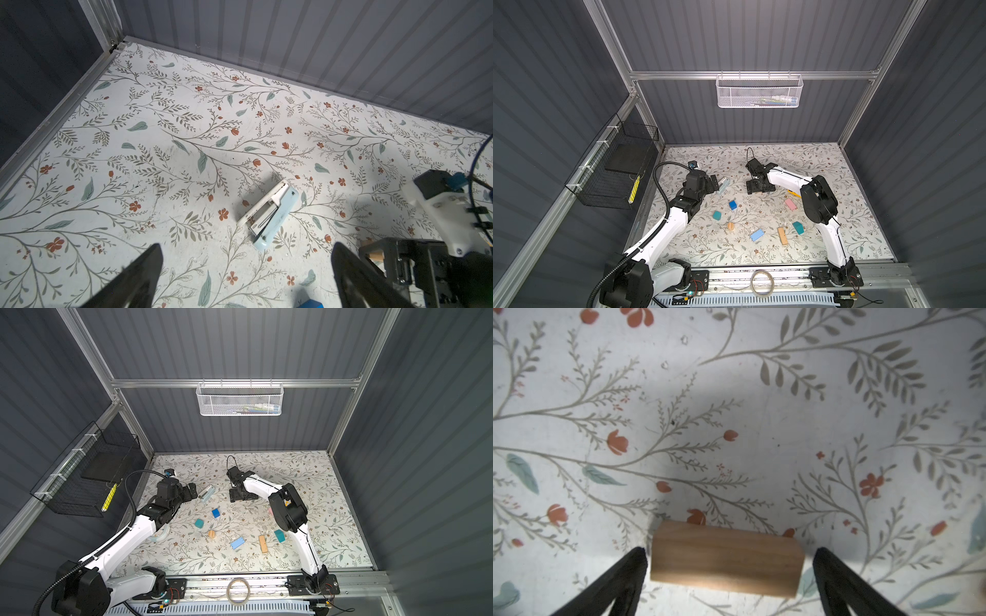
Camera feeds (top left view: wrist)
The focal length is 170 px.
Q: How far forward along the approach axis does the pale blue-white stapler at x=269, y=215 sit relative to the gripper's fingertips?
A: The fingertips would draw level with the pale blue-white stapler at x=269, y=215 after a forward move of 128 millimeters.
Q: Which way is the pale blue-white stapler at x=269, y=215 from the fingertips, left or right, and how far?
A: To be in line with the pale blue-white stapler at x=269, y=215, the fingertips should slide 37 millimeters to the right.
